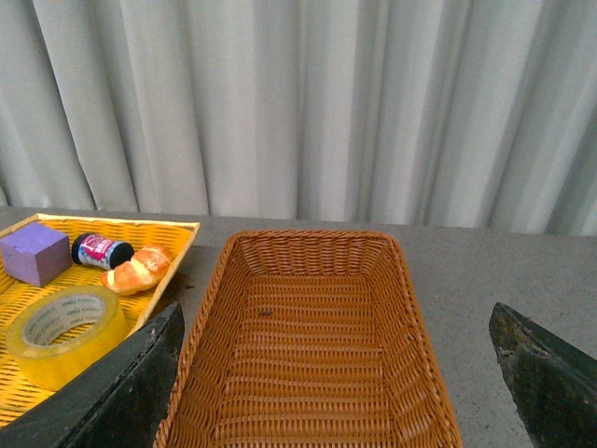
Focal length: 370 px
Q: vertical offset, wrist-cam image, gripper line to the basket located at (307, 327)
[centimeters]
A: In the gripper frame, the vertical correction needed to align with the basket located at (307, 327) is 26.6 cm down.
